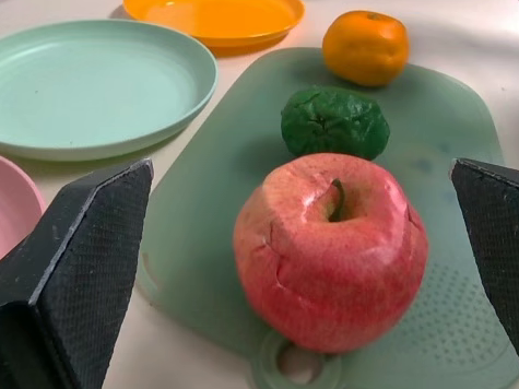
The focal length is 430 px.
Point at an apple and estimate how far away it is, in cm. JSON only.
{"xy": [330, 249], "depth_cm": 15.0}
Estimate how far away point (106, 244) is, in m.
0.075
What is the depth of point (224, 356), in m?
0.181
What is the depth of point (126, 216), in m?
0.085
